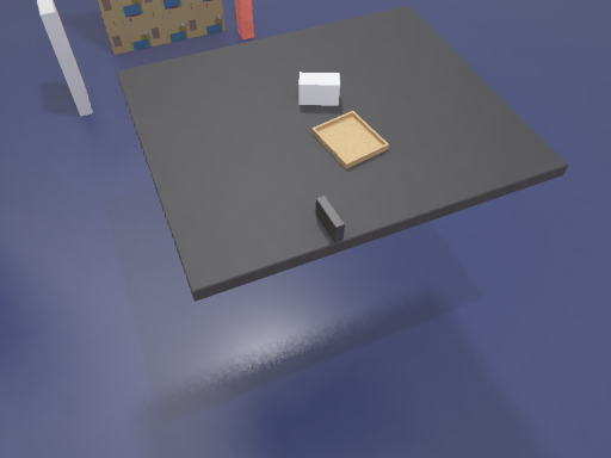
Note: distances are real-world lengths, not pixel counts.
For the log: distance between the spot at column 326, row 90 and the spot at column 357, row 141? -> Roughly 12.7 cm
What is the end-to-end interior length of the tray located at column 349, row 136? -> Roughly 10.5 cm
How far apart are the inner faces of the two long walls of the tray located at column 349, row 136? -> Roughly 8.8 cm
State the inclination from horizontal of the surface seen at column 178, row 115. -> Roughly 0°
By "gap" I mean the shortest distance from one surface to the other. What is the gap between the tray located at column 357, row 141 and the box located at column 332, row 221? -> Roughly 10.8 cm
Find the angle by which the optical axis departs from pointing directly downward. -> Roughly 38°
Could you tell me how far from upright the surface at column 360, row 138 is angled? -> Roughly 90°
